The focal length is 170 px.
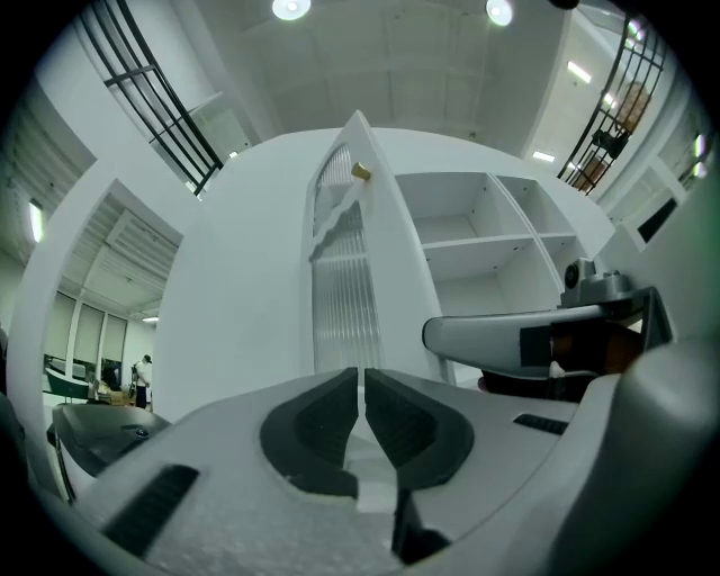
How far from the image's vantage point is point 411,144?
1.072 m

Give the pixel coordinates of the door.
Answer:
(343,298)

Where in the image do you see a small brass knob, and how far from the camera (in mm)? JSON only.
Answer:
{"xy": [360, 172], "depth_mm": 212}

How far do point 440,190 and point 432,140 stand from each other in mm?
1021

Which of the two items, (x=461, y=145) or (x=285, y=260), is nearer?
(x=285, y=260)

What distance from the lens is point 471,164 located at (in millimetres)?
909

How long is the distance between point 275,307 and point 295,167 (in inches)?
43.56

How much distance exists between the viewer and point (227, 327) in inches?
26.40

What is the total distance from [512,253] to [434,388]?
2.095 ft

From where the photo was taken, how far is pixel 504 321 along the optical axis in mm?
74

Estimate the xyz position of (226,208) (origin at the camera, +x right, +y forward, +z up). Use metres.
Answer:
(-1.030, 1.040, 0.594)

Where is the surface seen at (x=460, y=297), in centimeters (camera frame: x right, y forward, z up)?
(36.8, 57.5, -4.3)

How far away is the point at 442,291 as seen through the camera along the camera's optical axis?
0.591 metres

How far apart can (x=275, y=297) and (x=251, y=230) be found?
0.509m

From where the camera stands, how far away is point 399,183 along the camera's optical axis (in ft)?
1.833

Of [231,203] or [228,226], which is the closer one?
[228,226]

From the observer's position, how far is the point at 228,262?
81.4 cm

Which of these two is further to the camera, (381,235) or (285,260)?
(285,260)

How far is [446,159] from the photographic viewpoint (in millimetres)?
949
